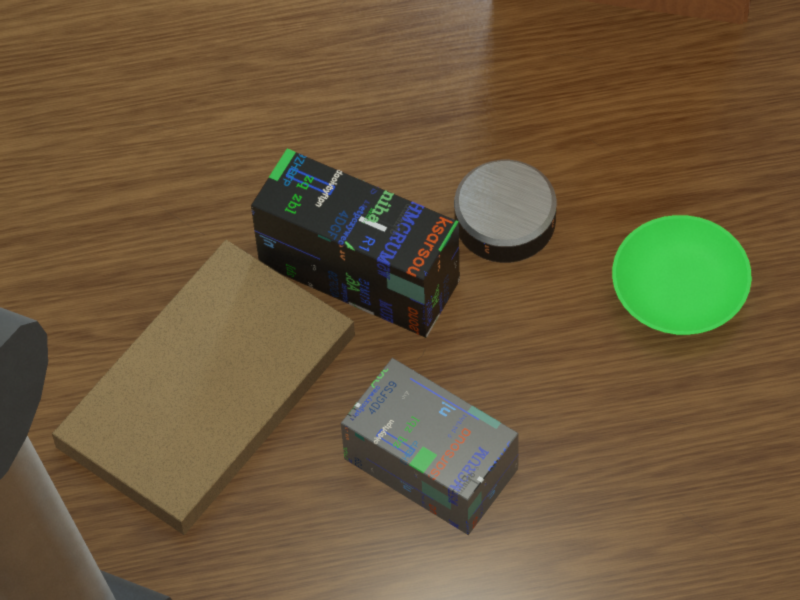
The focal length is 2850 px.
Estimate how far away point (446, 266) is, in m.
2.305
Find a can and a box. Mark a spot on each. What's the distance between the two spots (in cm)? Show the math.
Can: at (505, 211), depth ≈ 235.6 cm
Box: at (204, 386), depth ≈ 229.2 cm
Difference in the image plane ≈ 28.3 cm
Depth difference = 235.6 - 229.2 = 6.4 cm
Straight-line distance = sqrt(difference in the image plane^2 + depth difference^2) = sqrt(28.3^2 + 6.4^2) = 29.0 cm
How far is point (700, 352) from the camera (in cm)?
232.4
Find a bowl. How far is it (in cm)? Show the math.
Position in the image: (681, 274)
Edge pixels: (613, 269), (750, 280)
Size in the image = sqrt((750 - 613)^2 + (280 - 269)^2) = 137 px
Actual size ≈ 11.2 cm
Distance from the camera = focal length * actual size / size in the image = 2850 * 11.2 / 137 = 233.0 cm
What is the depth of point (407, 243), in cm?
227.3
